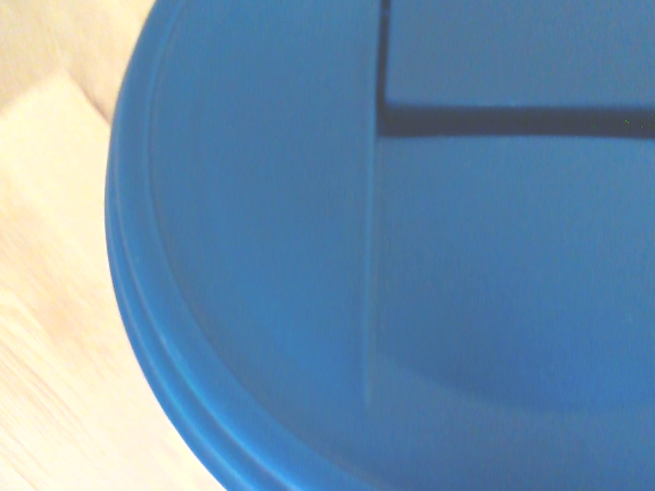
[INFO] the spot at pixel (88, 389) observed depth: 0.414 m
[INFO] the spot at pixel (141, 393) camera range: 0.416 m
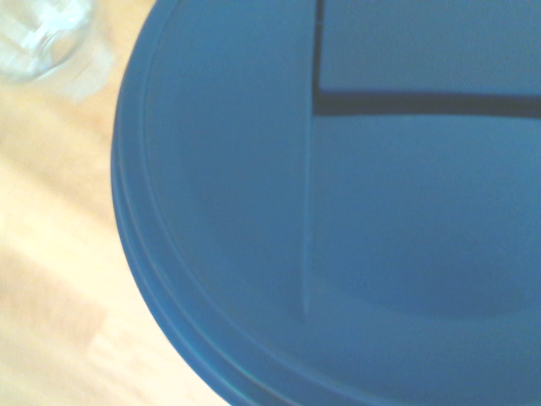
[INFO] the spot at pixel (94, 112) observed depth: 0.436 m
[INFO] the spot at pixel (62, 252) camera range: 0.441 m
